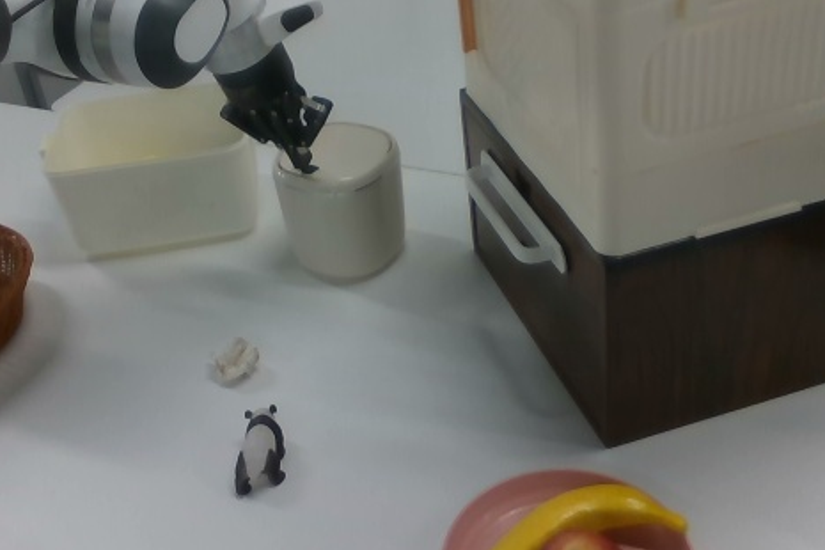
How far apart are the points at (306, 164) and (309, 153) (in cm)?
1.4
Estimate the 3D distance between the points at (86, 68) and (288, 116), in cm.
23.8
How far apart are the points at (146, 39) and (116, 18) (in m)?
0.031
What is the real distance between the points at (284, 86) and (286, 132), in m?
0.066
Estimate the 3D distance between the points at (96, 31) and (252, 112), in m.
0.237
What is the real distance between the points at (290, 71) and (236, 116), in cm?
9.6
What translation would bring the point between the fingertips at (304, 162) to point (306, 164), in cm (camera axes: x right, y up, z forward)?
0.3, -0.3, -1.1
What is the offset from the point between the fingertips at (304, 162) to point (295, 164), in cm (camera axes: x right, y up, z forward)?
-0.9, -0.3, -1.2
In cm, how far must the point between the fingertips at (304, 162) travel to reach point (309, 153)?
2.1
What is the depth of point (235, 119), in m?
1.124
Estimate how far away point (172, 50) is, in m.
0.877
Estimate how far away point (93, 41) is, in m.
0.885
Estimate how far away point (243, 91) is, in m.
1.033
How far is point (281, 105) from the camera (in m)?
1.075
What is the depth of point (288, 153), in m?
1.144
